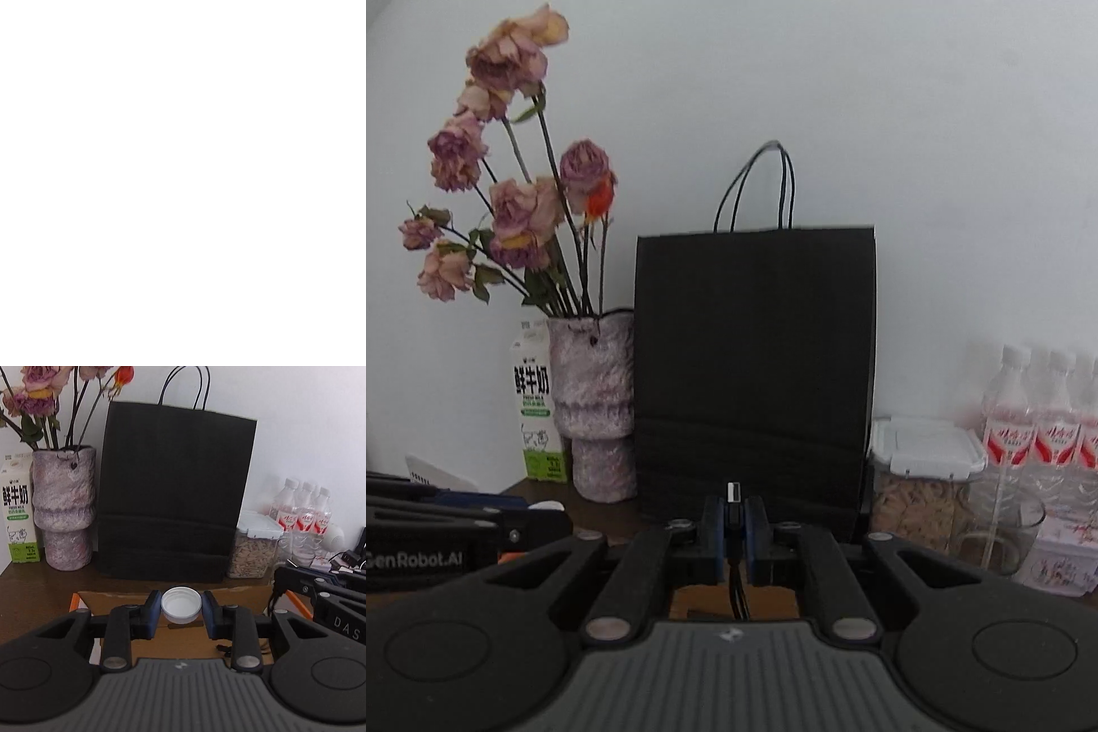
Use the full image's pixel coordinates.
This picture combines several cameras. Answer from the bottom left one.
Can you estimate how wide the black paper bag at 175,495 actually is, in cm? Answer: Looks like 25.6 cm.
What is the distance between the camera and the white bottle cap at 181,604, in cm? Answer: That's 14.5 cm.
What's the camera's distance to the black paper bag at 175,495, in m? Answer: 0.394 m or so.
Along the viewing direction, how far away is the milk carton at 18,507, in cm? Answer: Close to 37.2 cm.
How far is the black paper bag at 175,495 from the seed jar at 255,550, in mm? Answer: Roughly 206 mm.
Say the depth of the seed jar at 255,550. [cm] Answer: 46.3 cm from the camera.
